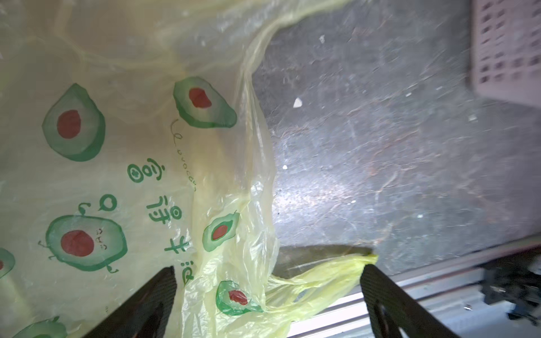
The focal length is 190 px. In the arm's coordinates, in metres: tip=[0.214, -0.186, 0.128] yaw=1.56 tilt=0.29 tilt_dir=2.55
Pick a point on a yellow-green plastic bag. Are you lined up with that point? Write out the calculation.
Yellow-green plastic bag: pixel (137, 163)
Going straight down, the gripper lands at: (251, 192)
Offset right in the picture ≈ -0.098 m
Offset up in the picture ≈ 0.038 m
Picture right, in the arm's axes = (cos(yaw), sin(yaw)) = (cos(1.56), sin(1.56)) = (0.011, 1.000)
Picture up, in the arm's axes = (-sin(yaw), cos(yaw)) = (-1.000, 0.011)
Move = offset right * picture right + offset up * picture up = -0.098 * (0.011, 1.000) + 0.038 * (-1.000, 0.011) = (-0.039, -0.098) m
Goal = tip + move = (0.214, -0.186) + (-0.039, -0.098) = (0.175, -0.284) m
Distance to move = sqrt((-0.039)^2 + (-0.098)^2) = 0.105 m
Lined up (within 0.02 m)? 0.105 >= 0.02, so no
